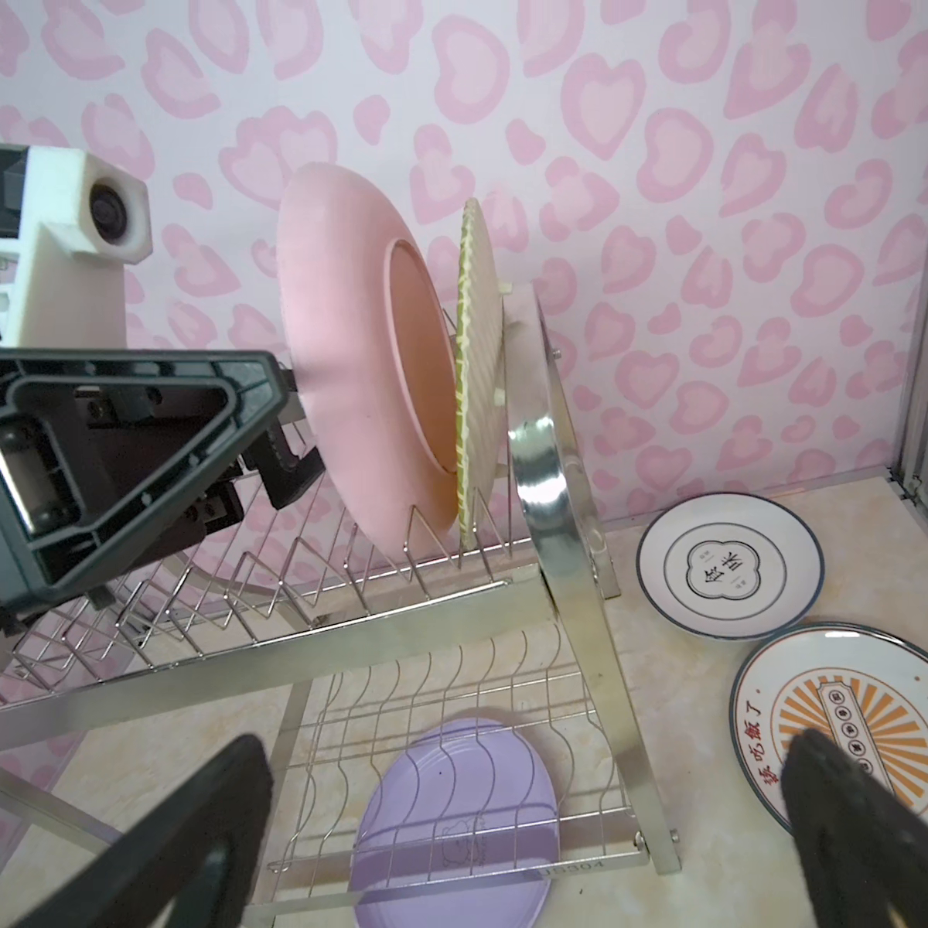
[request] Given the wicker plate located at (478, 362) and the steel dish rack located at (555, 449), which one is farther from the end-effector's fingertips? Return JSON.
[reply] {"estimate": "wicker plate"}
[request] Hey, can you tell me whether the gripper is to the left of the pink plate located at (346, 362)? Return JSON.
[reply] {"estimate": false}
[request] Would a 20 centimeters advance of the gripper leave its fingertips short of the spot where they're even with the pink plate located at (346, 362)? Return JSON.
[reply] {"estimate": false}
